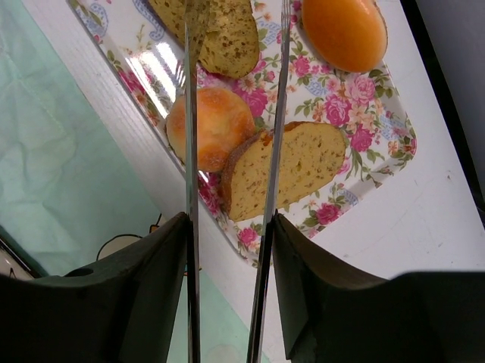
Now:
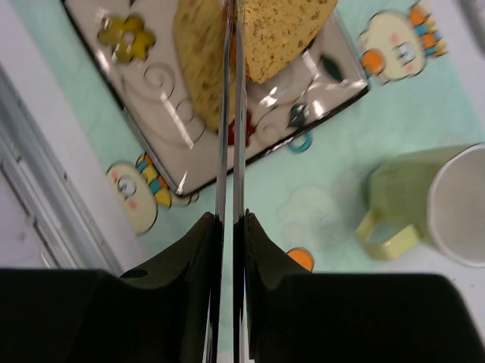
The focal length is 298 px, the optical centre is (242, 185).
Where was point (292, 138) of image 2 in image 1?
out of view
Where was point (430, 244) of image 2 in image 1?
out of view
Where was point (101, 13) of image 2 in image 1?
out of view
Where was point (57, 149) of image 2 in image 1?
out of view
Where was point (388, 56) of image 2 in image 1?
hidden
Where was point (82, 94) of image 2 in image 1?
out of view
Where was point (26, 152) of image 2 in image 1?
out of view
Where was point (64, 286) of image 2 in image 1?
on the gripper
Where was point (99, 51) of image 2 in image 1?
out of view
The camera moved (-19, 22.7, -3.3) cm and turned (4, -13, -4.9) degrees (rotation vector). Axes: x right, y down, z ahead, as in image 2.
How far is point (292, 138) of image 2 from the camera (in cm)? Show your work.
In image 1: out of view, so can't triangulate
Depth by eye ≈ 27.6 cm
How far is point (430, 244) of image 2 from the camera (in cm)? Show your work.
In image 1: out of view, so can't triangulate
Depth by eye ≈ 20.4 cm
